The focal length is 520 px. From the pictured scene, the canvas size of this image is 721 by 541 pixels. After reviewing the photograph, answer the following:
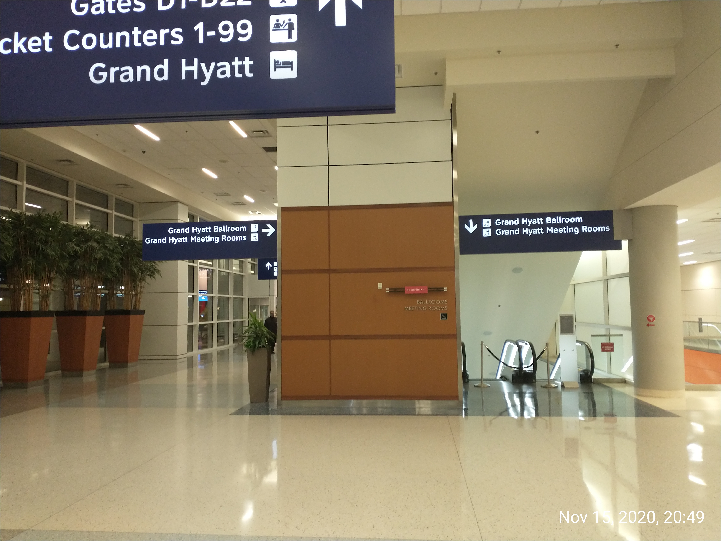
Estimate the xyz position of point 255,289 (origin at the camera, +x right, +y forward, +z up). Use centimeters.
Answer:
(-461, 2300, -86)

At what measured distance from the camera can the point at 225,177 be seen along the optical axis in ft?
46.2

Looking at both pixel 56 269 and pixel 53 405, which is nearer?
pixel 53 405

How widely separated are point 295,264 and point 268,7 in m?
5.31

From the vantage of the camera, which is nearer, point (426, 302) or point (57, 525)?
point (57, 525)

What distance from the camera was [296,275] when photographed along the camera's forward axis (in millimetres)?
7574

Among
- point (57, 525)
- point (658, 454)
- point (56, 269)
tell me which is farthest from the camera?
point (56, 269)

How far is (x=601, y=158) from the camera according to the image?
30.0 feet

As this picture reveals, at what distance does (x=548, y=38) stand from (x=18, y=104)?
20.4ft

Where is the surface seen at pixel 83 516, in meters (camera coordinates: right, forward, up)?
(-1.92, 3.61, -1.70)

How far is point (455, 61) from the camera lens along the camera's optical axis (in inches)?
278

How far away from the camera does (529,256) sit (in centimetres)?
1132

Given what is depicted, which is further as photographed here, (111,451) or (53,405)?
(53,405)

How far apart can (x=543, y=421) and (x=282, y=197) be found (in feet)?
15.2

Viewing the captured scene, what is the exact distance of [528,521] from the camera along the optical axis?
11.1 ft

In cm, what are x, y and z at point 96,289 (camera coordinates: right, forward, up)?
(-619, 1222, -43)

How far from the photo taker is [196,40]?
7.94 ft

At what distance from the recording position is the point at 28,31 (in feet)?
8.22

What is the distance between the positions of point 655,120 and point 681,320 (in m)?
3.17

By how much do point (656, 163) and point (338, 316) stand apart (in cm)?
511

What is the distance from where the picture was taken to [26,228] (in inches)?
387

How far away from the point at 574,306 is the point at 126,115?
46.5 ft

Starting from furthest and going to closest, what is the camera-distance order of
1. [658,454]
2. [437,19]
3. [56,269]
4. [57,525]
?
[56,269] → [437,19] → [658,454] → [57,525]
